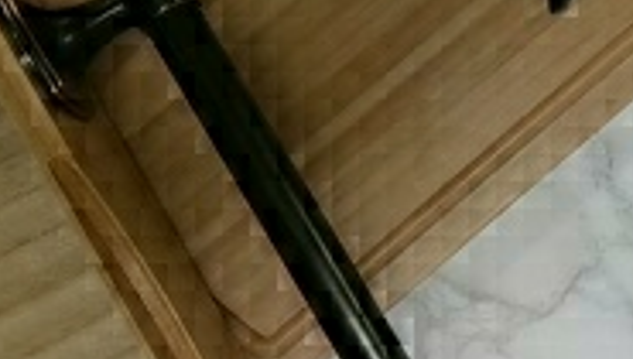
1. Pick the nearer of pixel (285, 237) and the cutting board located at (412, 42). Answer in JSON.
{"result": "pixel (285, 237)"}
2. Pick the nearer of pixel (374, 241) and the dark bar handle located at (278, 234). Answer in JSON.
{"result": "dark bar handle located at (278, 234)"}
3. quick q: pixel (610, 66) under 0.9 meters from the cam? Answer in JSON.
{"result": true}
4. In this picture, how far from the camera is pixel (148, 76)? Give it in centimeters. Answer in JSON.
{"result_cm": 45}
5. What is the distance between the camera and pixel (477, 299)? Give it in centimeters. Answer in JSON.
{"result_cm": 46}
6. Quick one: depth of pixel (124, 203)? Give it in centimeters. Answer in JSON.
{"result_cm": 39}
